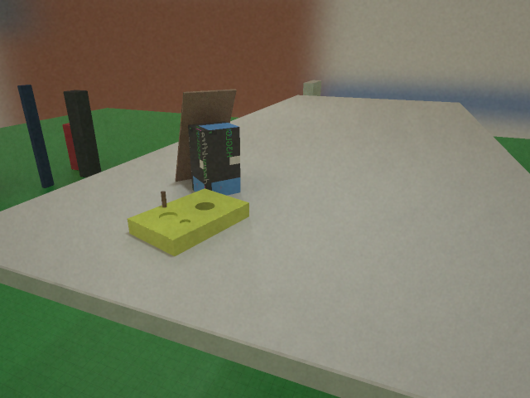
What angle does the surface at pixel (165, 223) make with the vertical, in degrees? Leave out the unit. 84
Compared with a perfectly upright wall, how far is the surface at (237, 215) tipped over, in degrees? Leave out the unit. 0
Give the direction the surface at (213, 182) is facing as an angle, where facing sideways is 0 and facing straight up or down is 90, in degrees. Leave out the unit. 0
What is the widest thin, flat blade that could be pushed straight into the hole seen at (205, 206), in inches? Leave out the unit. 1.2
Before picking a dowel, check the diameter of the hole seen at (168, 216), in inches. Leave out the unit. 1.1
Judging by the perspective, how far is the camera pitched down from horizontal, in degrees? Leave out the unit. 23
